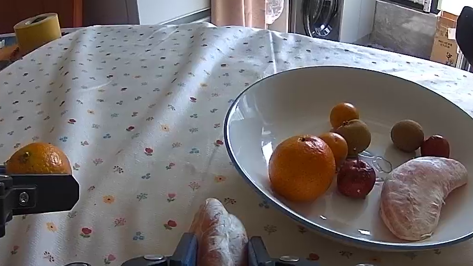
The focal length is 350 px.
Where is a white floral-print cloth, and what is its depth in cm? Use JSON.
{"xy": [134, 102], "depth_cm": 34.2}
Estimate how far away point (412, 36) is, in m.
2.342
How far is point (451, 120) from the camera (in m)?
0.251
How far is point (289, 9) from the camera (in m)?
1.537
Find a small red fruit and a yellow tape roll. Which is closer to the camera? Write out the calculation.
Small red fruit: pixel (355, 175), depth ≈ 21.5 cm
Yellow tape roll: pixel (39, 30), depth ≈ 48.9 cm
Depths: 21.5 < 48.9
Closer to the camera: small red fruit
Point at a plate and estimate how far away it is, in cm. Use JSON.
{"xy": [291, 102], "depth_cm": 29.0}
